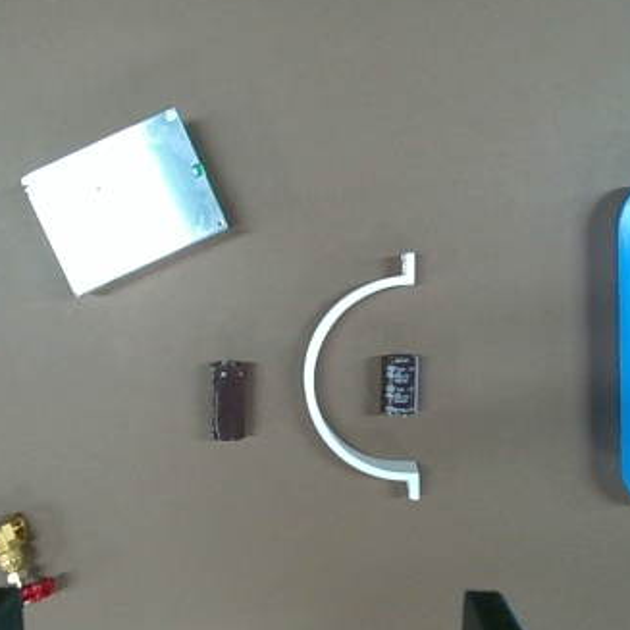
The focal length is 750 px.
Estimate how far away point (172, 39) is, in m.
0.59
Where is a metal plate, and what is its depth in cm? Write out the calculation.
Location: (126, 201)
Edge pixels: (49, 237), (203, 167)
Span in the image = √((203 − 49)² + (237 − 167)²) = 169 px
Real span ≈ 13.0 cm
Depth = focal length × real span / span in the image = 750 × 13.0 / 169 = 57.7 cm
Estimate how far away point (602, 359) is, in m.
0.62
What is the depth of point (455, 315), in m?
0.61
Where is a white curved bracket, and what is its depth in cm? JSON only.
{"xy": [401, 471], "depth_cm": 60.9}
